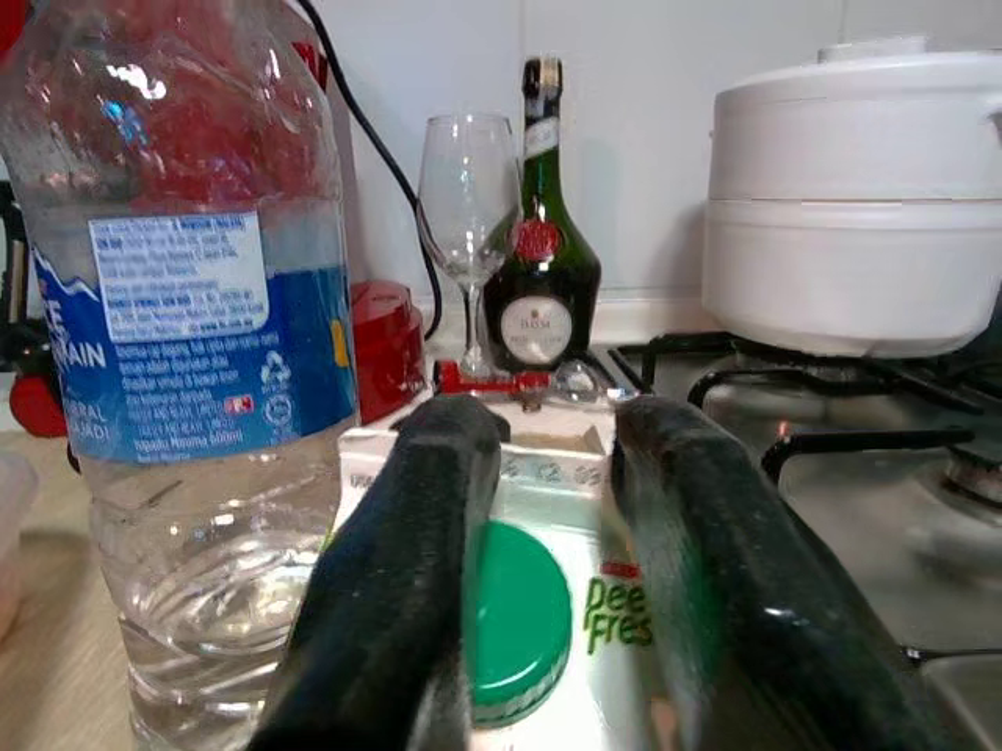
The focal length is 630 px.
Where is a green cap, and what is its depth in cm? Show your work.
Location: (517, 632)
Edges: (521, 718), (527, 532)
Span in the image = sqrt((527 - 521)^2 + (718 - 532)^2) = 186 px
Actual span: about 2.8 cm
Distance = focal length * actual span / span in the image = 630 * 2.8 / 186 = 9.5 cm
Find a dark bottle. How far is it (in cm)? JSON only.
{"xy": [540, 257], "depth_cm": 47.3}
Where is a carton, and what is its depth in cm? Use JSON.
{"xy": [611, 609], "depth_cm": 9.9}
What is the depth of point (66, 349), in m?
0.114
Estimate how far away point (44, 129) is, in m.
0.109
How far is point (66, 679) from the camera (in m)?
0.196
